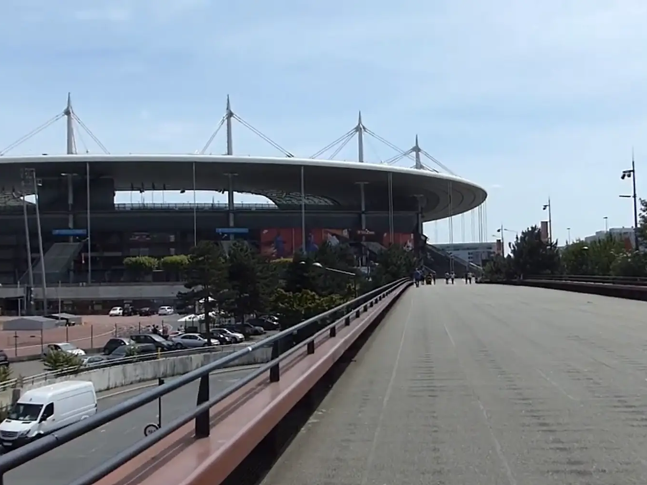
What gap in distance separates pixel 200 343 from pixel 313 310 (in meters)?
8.16

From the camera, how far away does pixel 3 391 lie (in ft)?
97.4

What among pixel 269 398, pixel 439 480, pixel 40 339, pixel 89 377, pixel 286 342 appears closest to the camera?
pixel 439 480

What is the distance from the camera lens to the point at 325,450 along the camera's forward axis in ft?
25.0

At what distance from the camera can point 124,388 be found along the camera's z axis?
3543 centimetres

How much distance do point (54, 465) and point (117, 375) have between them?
33.3m

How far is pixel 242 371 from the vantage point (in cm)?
1146

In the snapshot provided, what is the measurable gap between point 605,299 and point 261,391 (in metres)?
36.2

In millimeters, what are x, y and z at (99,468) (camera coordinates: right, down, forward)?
(-962, 969, 3499)

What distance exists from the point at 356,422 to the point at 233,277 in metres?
64.2

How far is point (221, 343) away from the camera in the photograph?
56.4 metres

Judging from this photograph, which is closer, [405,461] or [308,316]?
[405,461]

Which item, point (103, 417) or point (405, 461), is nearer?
point (103, 417)

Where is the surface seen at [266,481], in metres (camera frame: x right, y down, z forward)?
(-0.45, 1.90, 6.49)

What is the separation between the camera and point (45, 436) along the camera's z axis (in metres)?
3.16

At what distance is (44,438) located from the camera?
3.11 meters

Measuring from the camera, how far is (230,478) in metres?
6.24

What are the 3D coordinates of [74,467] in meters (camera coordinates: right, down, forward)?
(-1.31, 1.18, 4.28)

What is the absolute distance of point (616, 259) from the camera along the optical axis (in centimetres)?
6854

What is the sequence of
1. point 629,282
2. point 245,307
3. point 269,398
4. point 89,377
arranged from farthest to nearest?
point 245,307, point 629,282, point 89,377, point 269,398

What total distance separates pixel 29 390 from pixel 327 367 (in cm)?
1680

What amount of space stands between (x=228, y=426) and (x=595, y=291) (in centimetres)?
4632
